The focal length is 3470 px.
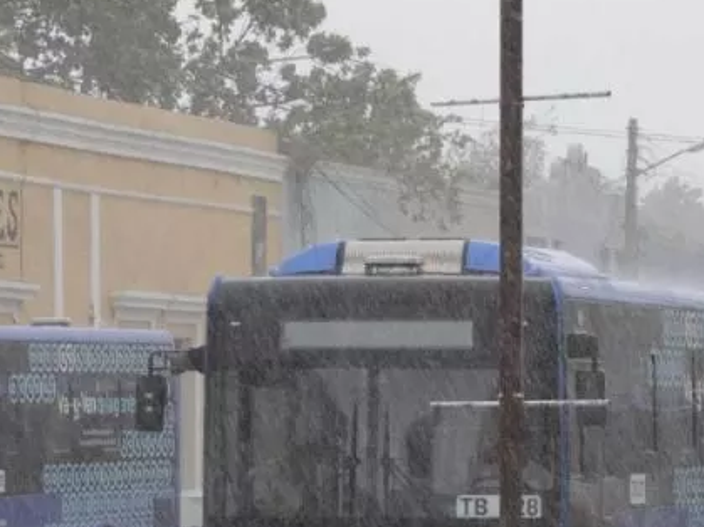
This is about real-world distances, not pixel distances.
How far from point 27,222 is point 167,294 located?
4234 mm

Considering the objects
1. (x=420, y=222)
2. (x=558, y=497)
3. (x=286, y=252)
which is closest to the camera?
(x=558, y=497)

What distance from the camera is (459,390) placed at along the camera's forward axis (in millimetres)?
22379

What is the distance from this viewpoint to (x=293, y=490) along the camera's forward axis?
2241cm

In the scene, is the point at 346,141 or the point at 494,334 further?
the point at 346,141

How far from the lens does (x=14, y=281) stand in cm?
4444

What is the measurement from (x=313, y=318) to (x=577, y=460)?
77.3 inches

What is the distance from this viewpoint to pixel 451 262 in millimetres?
22975

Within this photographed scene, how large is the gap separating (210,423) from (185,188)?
88.4 ft

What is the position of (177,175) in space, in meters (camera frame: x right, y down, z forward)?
(-2.48, -1.25, 49.43)

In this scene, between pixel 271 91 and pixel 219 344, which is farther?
pixel 271 91

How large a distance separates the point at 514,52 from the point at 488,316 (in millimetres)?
5190

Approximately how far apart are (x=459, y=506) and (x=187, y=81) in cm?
4476

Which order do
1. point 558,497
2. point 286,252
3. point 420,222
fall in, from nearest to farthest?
point 558,497
point 286,252
point 420,222

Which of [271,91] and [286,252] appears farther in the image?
[271,91]

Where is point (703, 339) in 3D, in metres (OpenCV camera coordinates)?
(2.77, 0.60, 27.31)

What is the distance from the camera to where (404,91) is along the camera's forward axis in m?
66.8

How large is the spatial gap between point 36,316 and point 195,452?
5743mm

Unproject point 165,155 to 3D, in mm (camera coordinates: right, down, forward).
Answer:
(-2624, -1525, 48964)

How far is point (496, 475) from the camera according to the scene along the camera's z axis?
72.9 feet

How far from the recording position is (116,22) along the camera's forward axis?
62454 mm

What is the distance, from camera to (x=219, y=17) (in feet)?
214

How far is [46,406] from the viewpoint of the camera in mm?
33368
